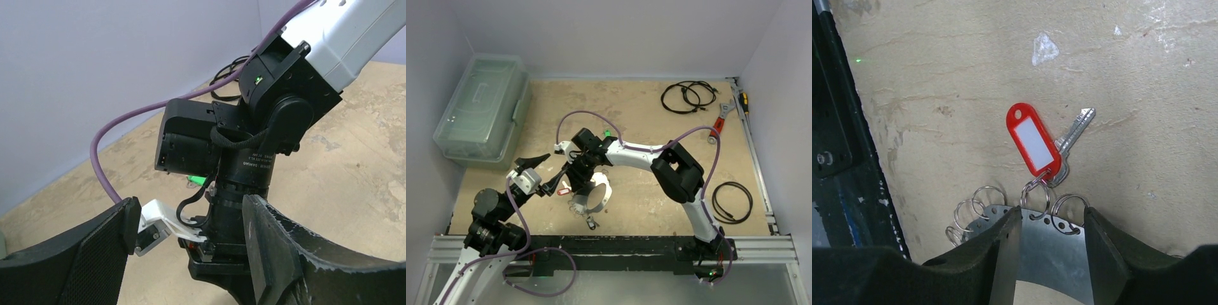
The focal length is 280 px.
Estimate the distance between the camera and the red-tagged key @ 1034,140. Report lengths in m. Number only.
0.162
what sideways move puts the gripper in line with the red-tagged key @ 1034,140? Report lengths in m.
left 0.011
